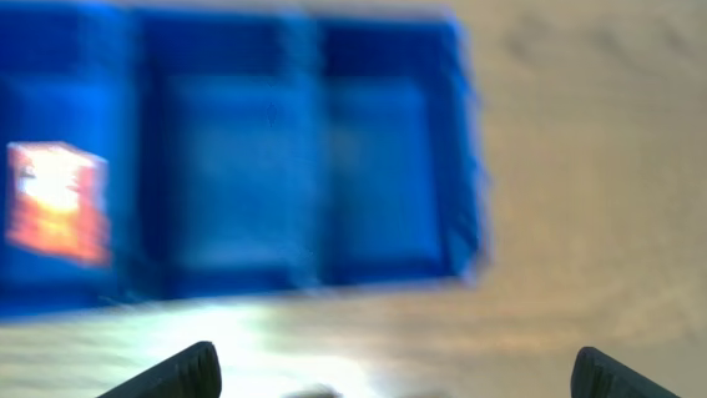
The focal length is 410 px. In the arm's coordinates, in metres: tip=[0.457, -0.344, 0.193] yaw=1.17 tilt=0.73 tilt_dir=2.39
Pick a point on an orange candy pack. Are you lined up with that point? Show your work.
Orange candy pack: at (54, 202)
Where the gripper would land if lowered straight down: (321, 326)
Gap right in the image ≈ -0.169 m
Gap up in the image ≈ 0.071 m
Image right, in the arm's axes = (cos(yaw), sin(yaw)) = (cos(1.17), sin(1.17)) = (0.390, 0.921)
Image up, in the arm's axes = (-sin(yaw), cos(yaw)) = (-0.921, 0.390)
Move = gap right × image right + gap up × image up = -0.169 × (0.390, 0.921) + 0.071 × (-0.921, 0.390) = (-0.131, -0.128) m
Target = tip + move = (0.457, -0.344) + (-0.131, -0.128) = (0.326, -0.472) m
Length of the move = √((-0.131)² + (-0.128)²) = 0.183 m
Lined up (within 0.02 m)? 0.183 ≥ 0.02, so no
